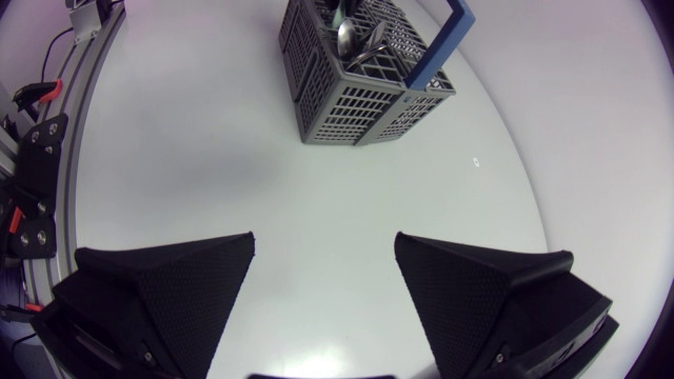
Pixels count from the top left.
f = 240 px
> What's the z-distance of point (434,158) from the camera (cm)? No need to be exact. Answer in a sentence.
The camera sees point (434,158) at a depth of 35 centimetres.
> What's the z-distance of the blue handle at pixel (442,47) from the camera (cm)? No need to be exact. Answer in a sentence.
The camera sees the blue handle at pixel (442,47) at a depth of 15 centimetres.
> What's the z-distance of point (373,322) from the camera (cm)? No need to be exact. Answer in a sentence.
The camera sees point (373,322) at a depth of 22 centimetres.
> What's the z-distance of point (311,312) from the camera (cm)? No need to be exact. Answer in a sentence.
The camera sees point (311,312) at a depth of 21 centimetres.
> What's the z-distance of point (150,175) from the camera (cm)? No need to be exact. Answer in a sentence.
The camera sees point (150,175) at a depth of 20 centimetres.
> What's the z-distance of point (312,247) from the camera (cm)? No need to be exact. Answer in a sentence.
The camera sees point (312,247) at a depth of 23 centimetres.
> Tell me how far into the scene point (492,65) sits, measured from the camera. In cm, please. No need to be exact. Answer in a sentence.
From the lens, point (492,65) is about 52 centimetres away.
